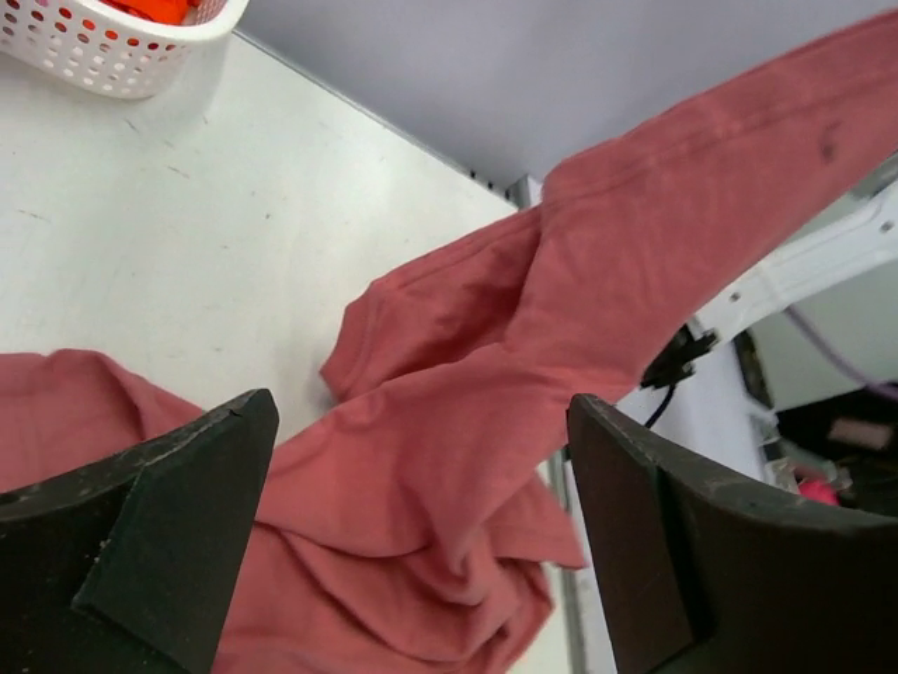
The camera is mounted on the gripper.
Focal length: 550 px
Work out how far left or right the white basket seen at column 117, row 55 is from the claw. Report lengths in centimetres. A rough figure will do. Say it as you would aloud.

twenty centimetres left

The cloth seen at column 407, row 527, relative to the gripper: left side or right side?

left

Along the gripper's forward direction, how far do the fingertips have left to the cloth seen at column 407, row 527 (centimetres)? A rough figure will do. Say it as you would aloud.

four centimetres

